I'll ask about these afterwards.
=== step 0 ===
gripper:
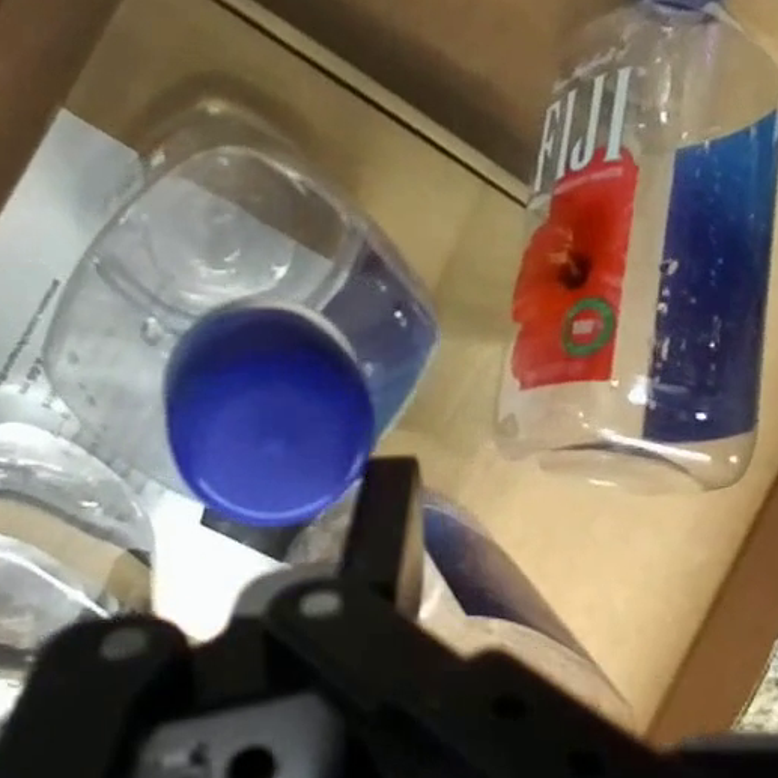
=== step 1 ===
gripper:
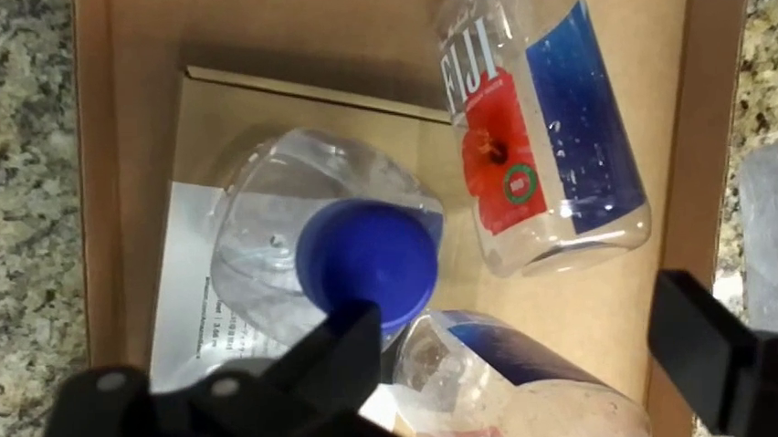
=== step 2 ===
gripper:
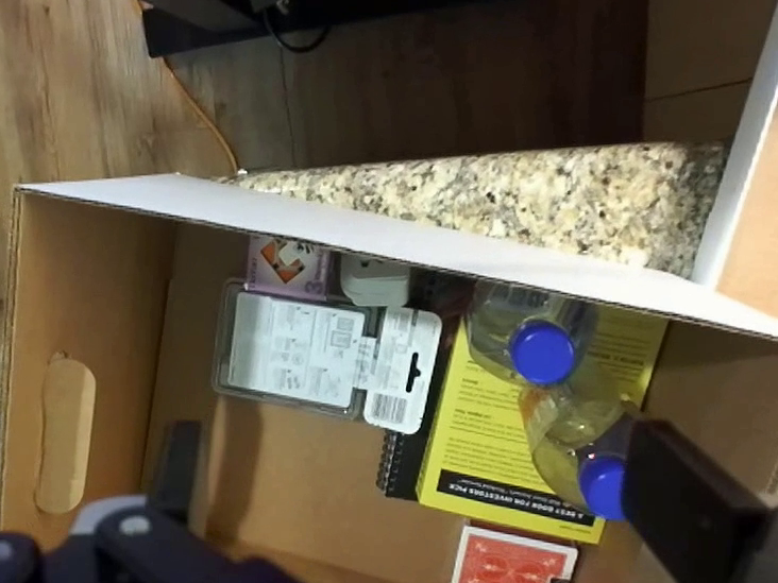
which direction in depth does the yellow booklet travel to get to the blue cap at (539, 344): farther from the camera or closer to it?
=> closer
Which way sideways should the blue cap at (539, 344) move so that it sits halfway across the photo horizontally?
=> left
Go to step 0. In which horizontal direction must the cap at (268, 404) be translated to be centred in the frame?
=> right
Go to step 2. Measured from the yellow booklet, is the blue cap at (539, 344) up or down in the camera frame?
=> up
